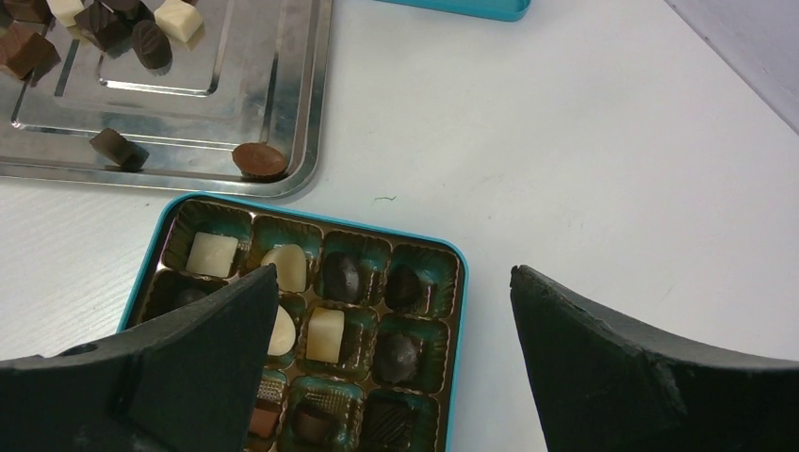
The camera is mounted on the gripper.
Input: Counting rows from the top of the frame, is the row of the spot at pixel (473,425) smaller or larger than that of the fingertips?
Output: Larger.
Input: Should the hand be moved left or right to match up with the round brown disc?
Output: Left.
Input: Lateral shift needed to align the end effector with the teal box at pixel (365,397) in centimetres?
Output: 1.8 cm left.
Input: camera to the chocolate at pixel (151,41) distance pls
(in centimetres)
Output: Approx. 30.9 cm.
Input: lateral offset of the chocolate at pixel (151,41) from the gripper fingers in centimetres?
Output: 18.7 cm left.
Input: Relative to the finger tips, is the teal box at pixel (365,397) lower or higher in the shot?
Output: Lower.
